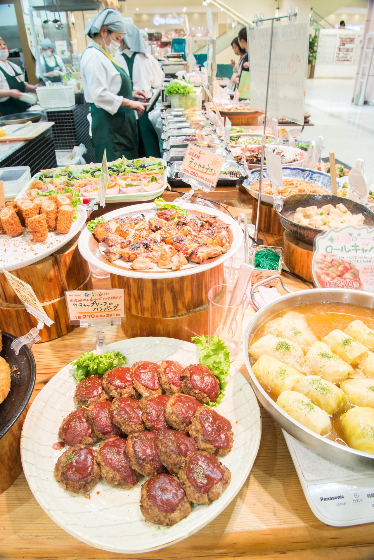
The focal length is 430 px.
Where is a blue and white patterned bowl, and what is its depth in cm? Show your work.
Position in the image: (287, 174)
Edges: (243, 184), (329, 175)
Size in pixels = sqrt((329 - 243)**2 + (184 - 175)**2) = 86 px
Real size ~ 36.2 cm
Depth = focal length * real size / size in pixels = 430 * 36.2 / 86 = 181.0 cm
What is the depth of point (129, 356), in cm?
101.1
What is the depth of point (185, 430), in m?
0.82
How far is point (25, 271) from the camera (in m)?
1.08
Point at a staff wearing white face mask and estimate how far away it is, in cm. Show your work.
Position in the image: (109, 89)
Edges: (100, 12), (118, 157)
Size in pixels = sqrt((118 - 100)**2 + (157 - 12)**2) = 146 px
Real size ~ 95.5 cm
Depth = focal length * real size / size in pixels = 430 * 95.5 / 146 = 281.3 cm
